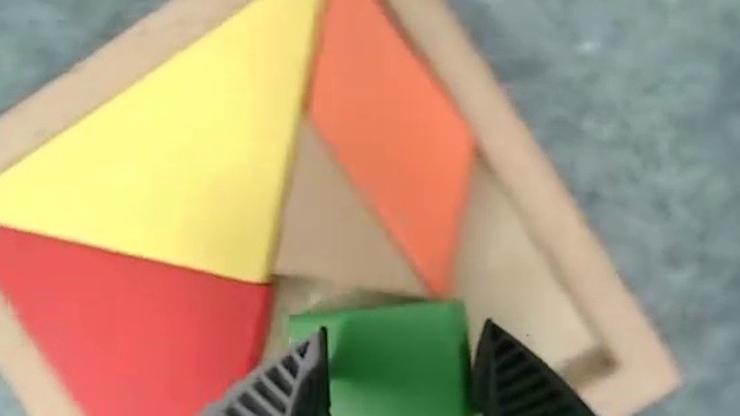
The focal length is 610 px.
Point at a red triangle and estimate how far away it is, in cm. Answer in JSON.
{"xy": [126, 332], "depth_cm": 13.3}
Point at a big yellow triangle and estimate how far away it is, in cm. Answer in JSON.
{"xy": [168, 165], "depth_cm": 13.1}
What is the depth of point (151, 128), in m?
0.131
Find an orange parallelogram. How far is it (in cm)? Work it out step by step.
Position in the image: (399, 150)
Endpoints: (338, 161), (442, 88)
Apparent size = √((442 - 338)² + (161 - 88)²) = 127 px
Physical size ≈ 2.7 cm
Depth = focal length × physical size / apparent size = 610 × 2.7 / 127 = 13.0 cm
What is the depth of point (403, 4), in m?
0.128
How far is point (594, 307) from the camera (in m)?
0.130
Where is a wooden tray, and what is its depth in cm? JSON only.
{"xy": [566, 280], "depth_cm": 13.2}
